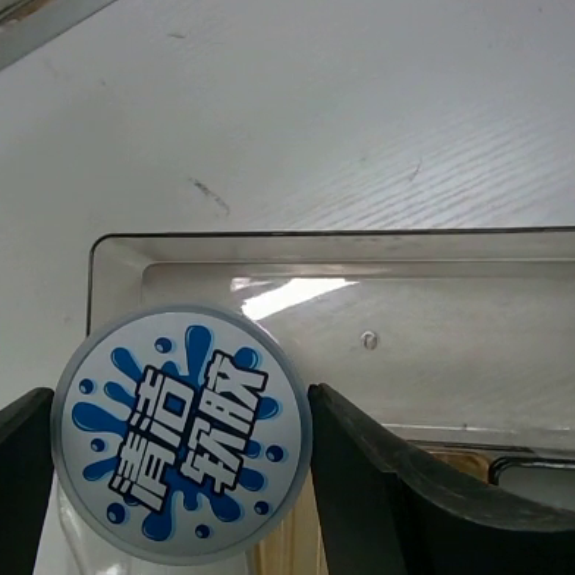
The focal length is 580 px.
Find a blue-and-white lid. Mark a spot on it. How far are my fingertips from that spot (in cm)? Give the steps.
Where the fingertips would meet: pixel (183, 399), depth ≈ 14.9 cm
Blue-and-white lid: pixel (182, 418), depth ≈ 13.9 cm
Forward = object depth - fingertip depth = 13.9 - 14.9 = -1.0 cm
Right of the fingertips ≈ 0.0 cm
Down from the fingertips ≈ 0.3 cm
Total distance = √(forward² + right² + down²) = √((-1.0)² + 0.0² + 0.3²) = 1.0 cm
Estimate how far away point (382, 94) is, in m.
0.272
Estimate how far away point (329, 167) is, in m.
0.275
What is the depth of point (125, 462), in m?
0.140
